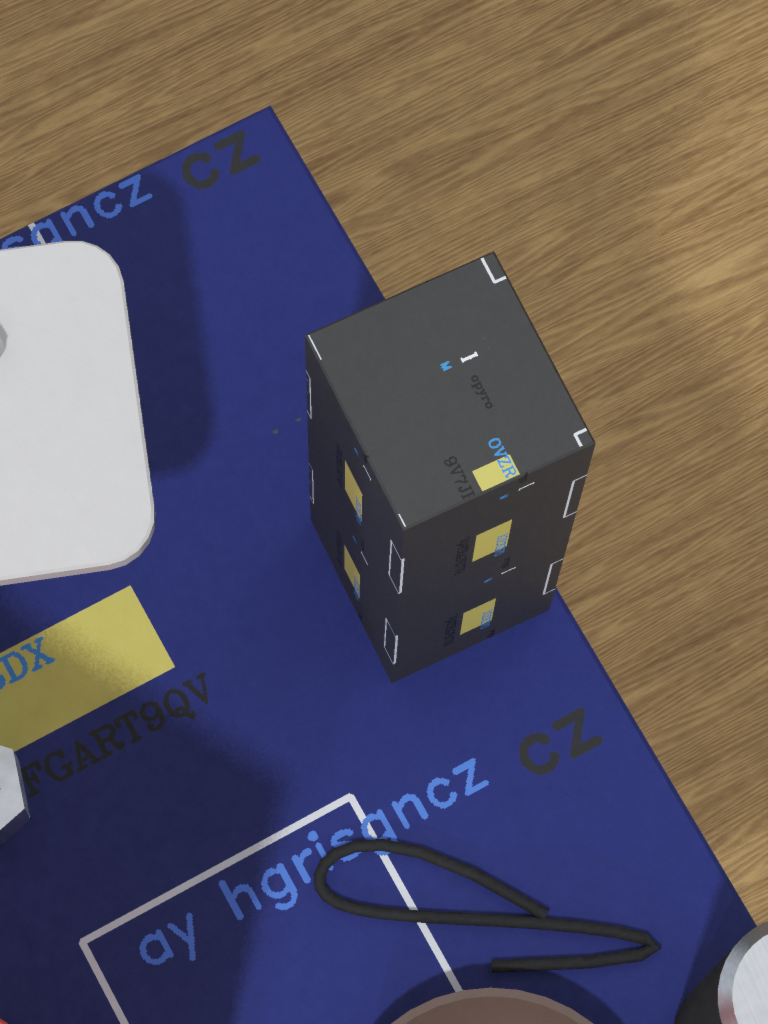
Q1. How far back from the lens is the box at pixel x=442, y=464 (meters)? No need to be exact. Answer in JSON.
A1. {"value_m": 0.85}

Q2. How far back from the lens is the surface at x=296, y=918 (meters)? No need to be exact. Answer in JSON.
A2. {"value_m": 1.00}

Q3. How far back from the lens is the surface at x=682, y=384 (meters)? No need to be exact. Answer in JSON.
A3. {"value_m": 2.07}

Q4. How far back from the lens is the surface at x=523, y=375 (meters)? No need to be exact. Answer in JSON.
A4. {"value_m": 0.86}

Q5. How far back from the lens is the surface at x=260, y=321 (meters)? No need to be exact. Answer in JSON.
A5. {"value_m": 1.07}

